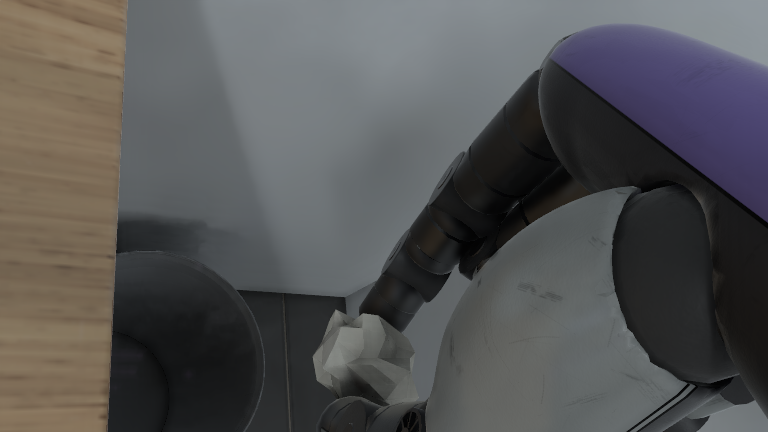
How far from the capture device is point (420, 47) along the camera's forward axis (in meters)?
0.510

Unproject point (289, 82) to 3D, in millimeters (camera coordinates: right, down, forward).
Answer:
(-77, -108, 534)

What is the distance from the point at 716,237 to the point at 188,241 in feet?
2.571

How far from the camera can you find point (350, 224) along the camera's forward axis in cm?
84.0

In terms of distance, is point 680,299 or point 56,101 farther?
point 56,101

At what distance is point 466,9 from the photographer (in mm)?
474

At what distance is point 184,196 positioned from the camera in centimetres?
71.1

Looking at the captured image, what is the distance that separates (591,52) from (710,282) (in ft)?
0.277

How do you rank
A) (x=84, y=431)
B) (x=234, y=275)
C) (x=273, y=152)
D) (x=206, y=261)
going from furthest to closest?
1. (x=234, y=275)
2. (x=206, y=261)
3. (x=273, y=152)
4. (x=84, y=431)

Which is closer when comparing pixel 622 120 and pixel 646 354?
pixel 646 354

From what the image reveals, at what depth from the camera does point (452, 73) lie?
54.7 cm

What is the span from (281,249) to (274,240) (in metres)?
0.037

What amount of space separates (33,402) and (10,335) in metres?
0.022

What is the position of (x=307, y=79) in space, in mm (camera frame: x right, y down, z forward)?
(-62, -110, 533)

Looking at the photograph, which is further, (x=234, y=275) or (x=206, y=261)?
(x=234, y=275)

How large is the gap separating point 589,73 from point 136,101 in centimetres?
44.8

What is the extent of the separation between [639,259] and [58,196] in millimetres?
189

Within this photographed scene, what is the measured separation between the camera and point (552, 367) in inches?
5.15

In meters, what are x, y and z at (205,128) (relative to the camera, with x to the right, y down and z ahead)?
(-0.159, -0.078, 0.586)

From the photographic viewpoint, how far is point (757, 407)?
0.570 meters

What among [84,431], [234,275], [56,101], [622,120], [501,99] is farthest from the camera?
[234,275]

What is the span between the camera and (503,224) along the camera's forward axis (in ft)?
0.877

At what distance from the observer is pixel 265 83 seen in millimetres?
532
